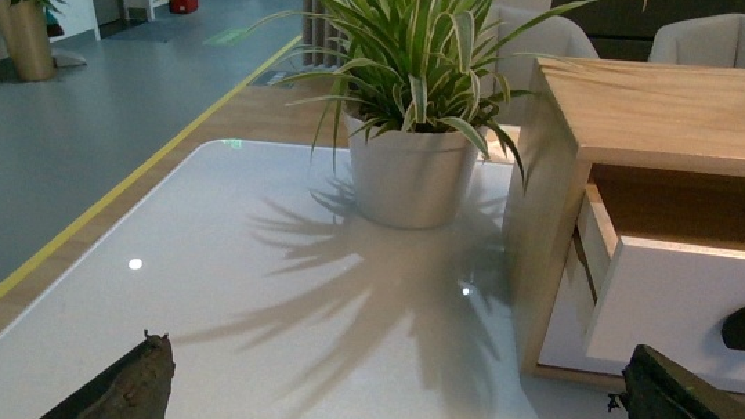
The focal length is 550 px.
How far apart are the fingertips and the drawer seen at column 673, row 249?
A: 38 cm
B: 24 cm
C: 61 cm
Answer: B: 24 cm
